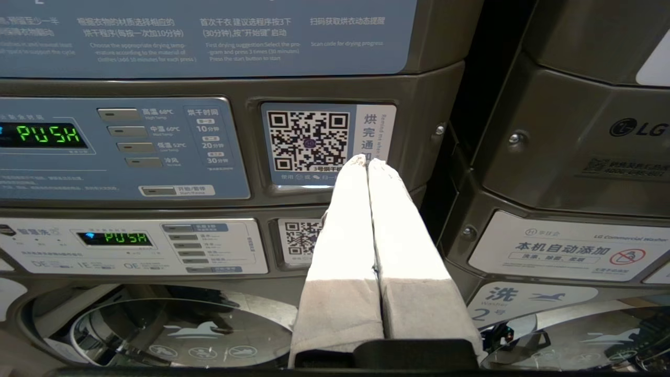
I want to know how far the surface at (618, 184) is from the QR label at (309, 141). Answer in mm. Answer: 270 millimetres.
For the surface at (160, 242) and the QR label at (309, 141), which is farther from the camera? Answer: The surface at (160, 242).
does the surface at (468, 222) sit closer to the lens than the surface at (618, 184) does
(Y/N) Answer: N.
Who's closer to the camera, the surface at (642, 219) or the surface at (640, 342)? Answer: The surface at (642, 219).
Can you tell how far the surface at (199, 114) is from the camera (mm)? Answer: 242 millimetres.
